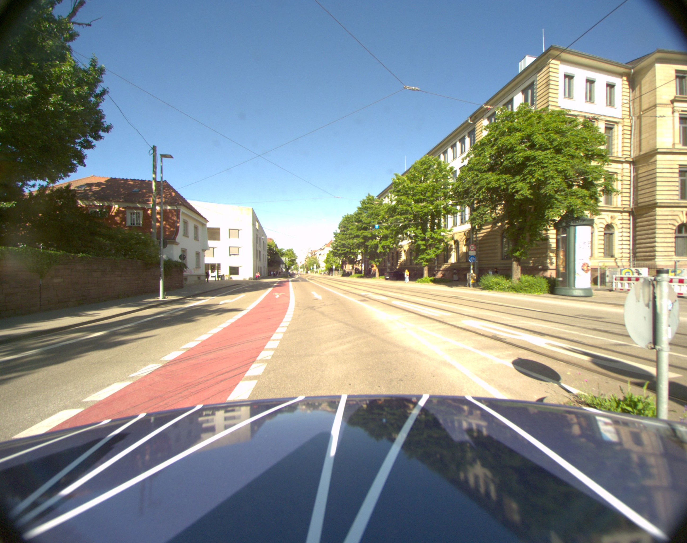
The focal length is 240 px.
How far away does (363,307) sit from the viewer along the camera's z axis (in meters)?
10.8

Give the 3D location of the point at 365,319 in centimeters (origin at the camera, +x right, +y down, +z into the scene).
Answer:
(74, 158, 846)

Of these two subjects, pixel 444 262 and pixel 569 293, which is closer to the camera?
pixel 569 293

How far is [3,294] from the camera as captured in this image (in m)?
8.36

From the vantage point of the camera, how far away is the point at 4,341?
6.47 metres

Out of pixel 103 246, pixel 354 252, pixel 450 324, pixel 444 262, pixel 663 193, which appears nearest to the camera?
pixel 450 324

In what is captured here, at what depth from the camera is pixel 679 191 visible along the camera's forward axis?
2102cm

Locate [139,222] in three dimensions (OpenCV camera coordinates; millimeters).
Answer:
(-18756, -4766, 22054)

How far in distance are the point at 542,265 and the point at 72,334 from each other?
93.5 ft

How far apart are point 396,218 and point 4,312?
25187mm

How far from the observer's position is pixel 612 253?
72.9ft

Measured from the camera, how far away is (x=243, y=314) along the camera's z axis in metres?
10.1

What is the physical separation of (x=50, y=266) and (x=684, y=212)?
138ft

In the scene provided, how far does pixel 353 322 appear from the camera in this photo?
801cm

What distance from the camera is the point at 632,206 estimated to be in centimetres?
2187

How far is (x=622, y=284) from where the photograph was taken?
49.3 feet

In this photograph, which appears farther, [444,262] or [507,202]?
[444,262]

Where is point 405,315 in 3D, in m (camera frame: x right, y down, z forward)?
(2.21, 1.51, 8.84)

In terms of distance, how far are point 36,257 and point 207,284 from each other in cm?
2036

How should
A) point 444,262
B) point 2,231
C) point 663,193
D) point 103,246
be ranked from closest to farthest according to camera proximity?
1. point 2,231
2. point 103,246
3. point 663,193
4. point 444,262

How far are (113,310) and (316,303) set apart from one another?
29.9ft

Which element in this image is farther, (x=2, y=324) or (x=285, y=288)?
(x=285, y=288)

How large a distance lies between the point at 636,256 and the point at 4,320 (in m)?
40.2
